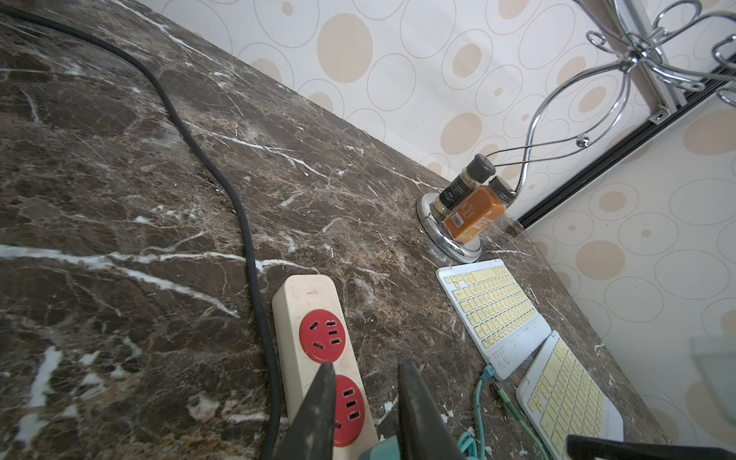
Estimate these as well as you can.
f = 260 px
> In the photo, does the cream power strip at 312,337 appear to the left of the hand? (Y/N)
Y
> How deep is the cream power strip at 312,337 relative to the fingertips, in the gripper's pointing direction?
68 millimetres
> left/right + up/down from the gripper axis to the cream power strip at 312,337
left 37 millimetres, down 58 millimetres
